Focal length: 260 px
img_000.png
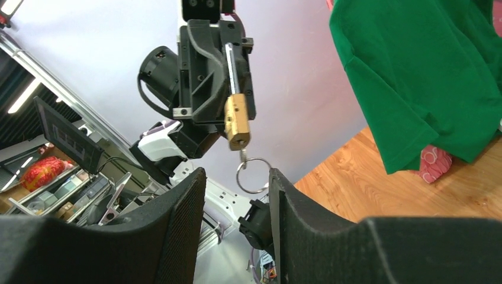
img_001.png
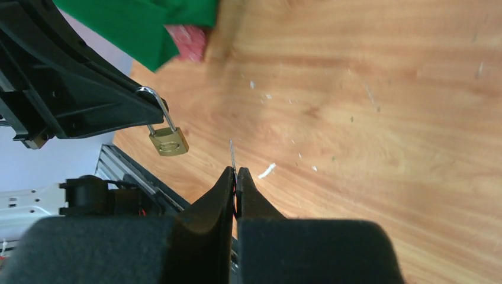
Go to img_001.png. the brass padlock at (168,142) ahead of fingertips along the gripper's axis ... 68 mm
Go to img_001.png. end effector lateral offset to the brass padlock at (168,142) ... 68 mm to the left
